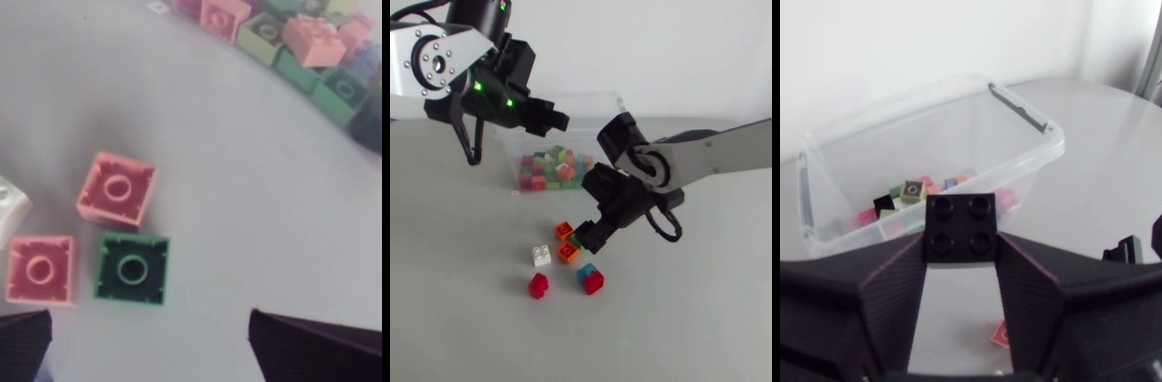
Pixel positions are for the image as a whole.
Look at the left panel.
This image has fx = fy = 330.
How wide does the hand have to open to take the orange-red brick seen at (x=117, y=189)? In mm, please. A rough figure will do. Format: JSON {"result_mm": 32}
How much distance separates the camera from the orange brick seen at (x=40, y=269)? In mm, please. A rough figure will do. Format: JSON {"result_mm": 149}
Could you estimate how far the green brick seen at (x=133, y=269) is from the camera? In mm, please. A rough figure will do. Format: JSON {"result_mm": 149}
